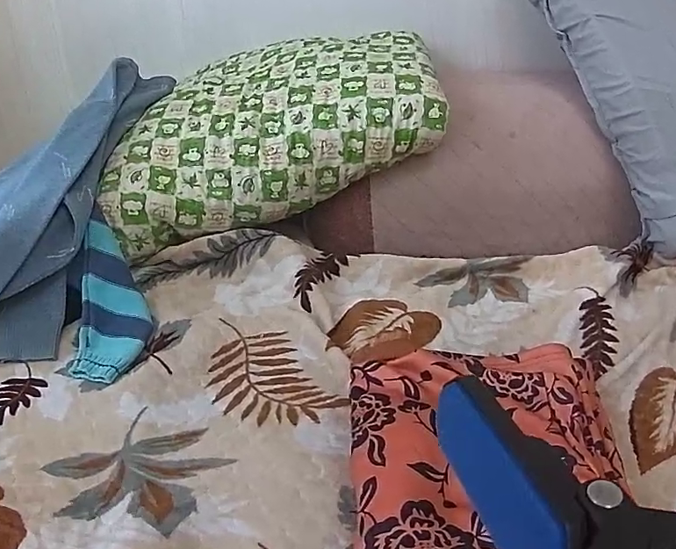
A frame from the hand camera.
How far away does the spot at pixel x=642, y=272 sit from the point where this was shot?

approx. 71.6 centimetres

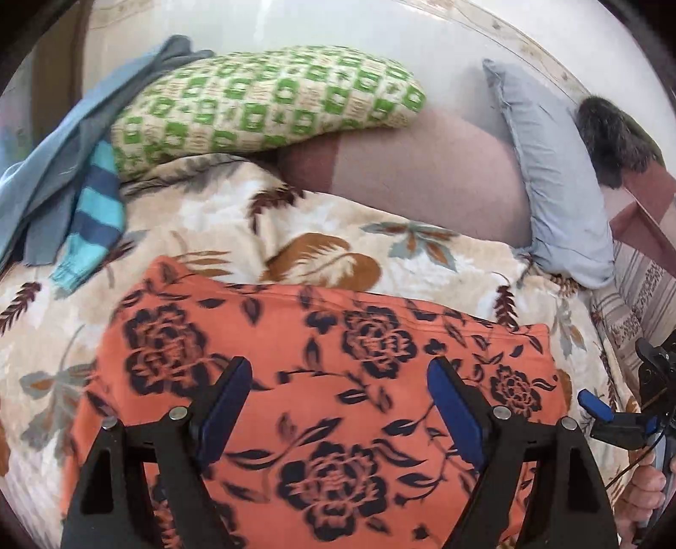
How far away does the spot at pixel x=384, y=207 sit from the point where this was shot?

approx. 47.5 centimetres

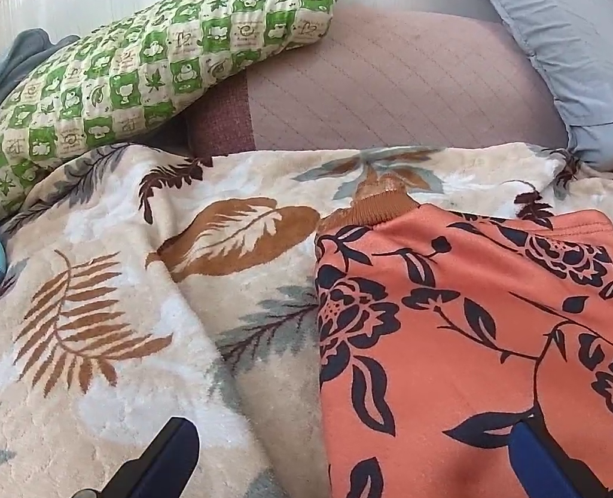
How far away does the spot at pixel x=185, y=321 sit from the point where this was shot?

approx. 21.8 centimetres

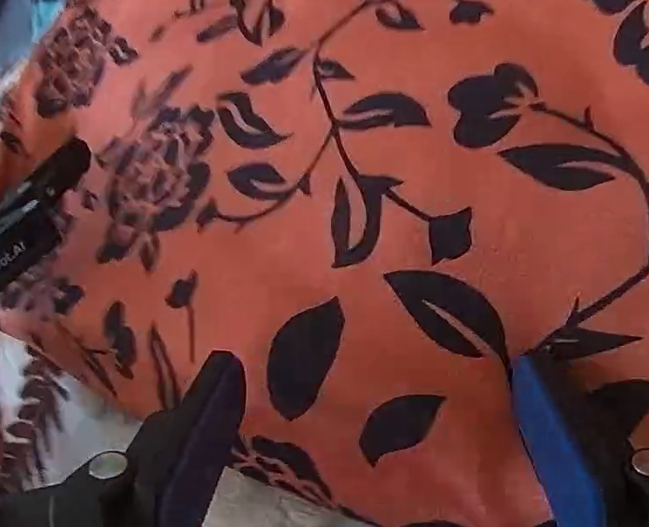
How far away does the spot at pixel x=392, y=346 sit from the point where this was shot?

approx. 12.5 centimetres

